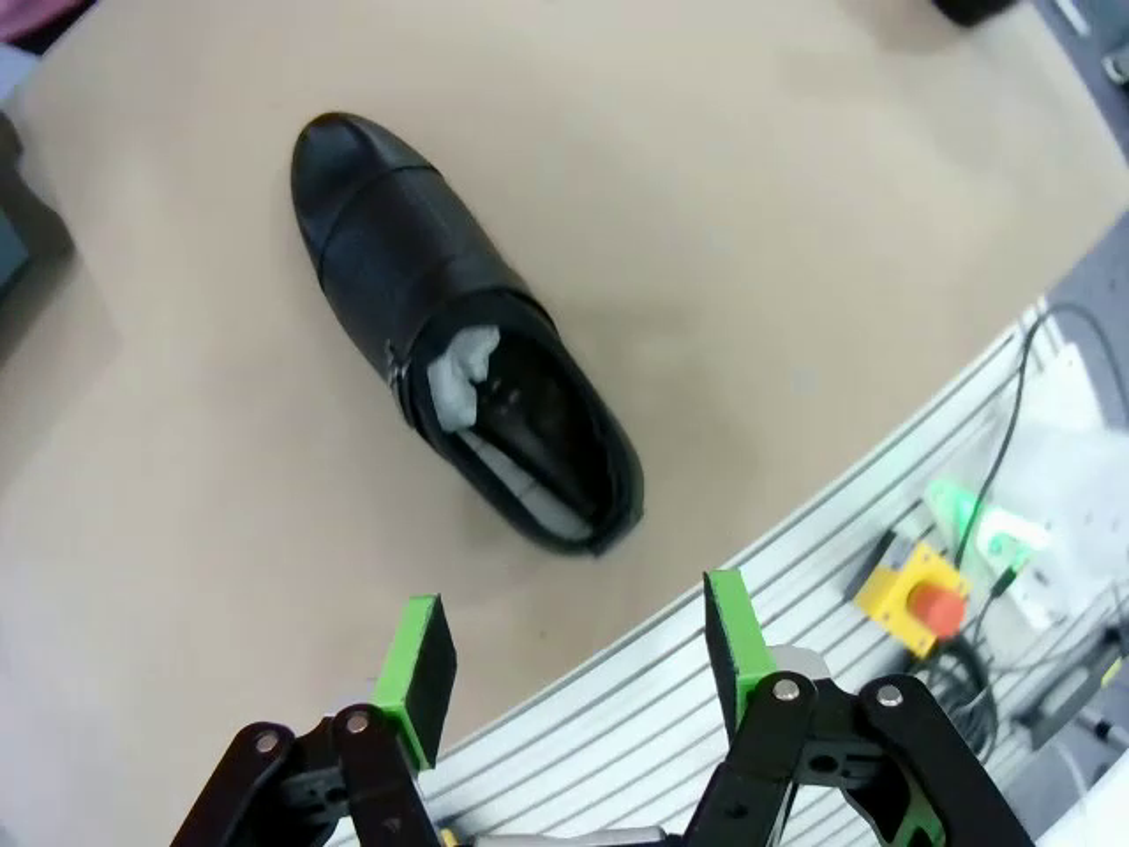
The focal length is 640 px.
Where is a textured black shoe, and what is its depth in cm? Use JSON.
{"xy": [477, 366], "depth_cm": 28.4}
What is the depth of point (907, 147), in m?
0.350
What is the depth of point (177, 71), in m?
0.321
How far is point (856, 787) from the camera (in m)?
0.092
